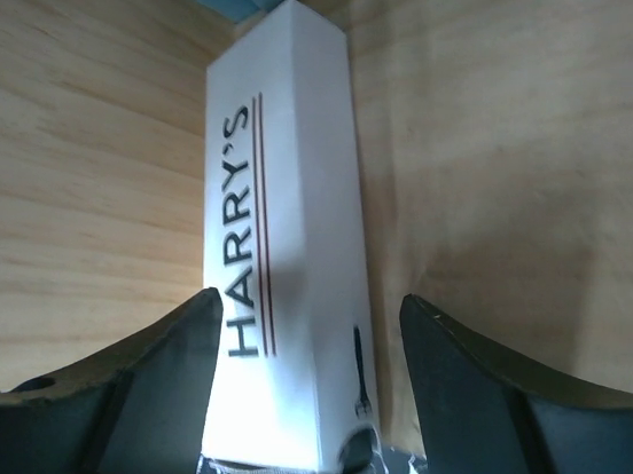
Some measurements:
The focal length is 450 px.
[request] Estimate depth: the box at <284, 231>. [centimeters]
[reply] Approximately 15.2 centimeters.
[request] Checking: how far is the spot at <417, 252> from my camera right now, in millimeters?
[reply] Approximately 154 millimeters.
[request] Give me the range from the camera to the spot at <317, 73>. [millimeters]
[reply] Approximately 170 millimeters.
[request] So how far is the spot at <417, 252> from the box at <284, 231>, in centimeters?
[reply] Approximately 4.6 centimeters.
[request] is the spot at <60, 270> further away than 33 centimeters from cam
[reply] No.
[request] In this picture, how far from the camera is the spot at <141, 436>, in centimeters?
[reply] Approximately 8.3 centimeters.
